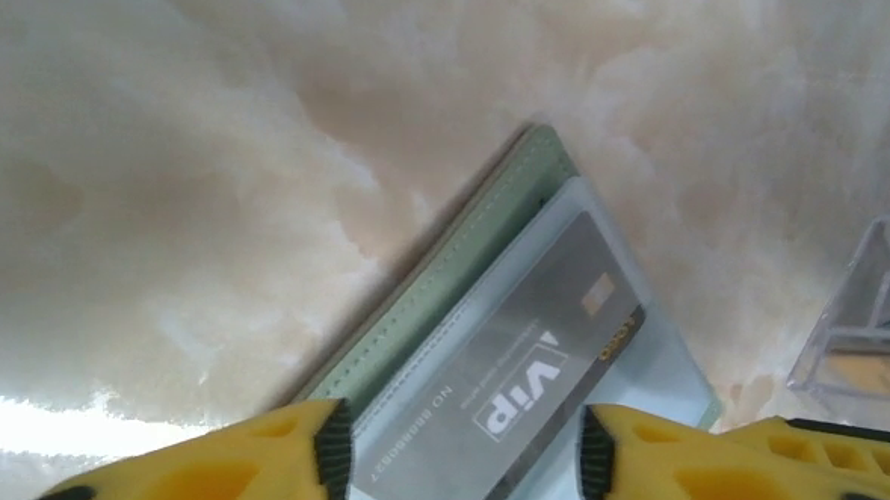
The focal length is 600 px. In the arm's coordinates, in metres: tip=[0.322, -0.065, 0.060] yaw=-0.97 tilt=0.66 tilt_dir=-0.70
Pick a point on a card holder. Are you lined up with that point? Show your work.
Card holder: at (426, 314)
Spot straight below the gripper: (337, 319)
Gap right in the picture ~ 0.023 m
Gap up in the picture ~ -0.005 m
Picture right, in the arm's axes = (cos(yaw), sin(yaw)) = (cos(-0.97), sin(-0.97)) = (0.565, -0.825)
Picture up, in the arm's axes = (-sin(yaw), cos(yaw)) = (0.825, 0.565)
Move = gap right * picture right + gap up * picture up = 0.023 * (0.565, -0.825) + (-0.005) * (0.825, 0.565) = (0.009, -0.022) m
Target = tip + move = (0.322, -0.065) + (0.009, -0.022) = (0.331, -0.087) m
Distance to move = sqrt(0.009**2 + (-0.022)**2) = 0.024 m
Lined up (within 0.02 m)? 0.024 >= 0.02, so no
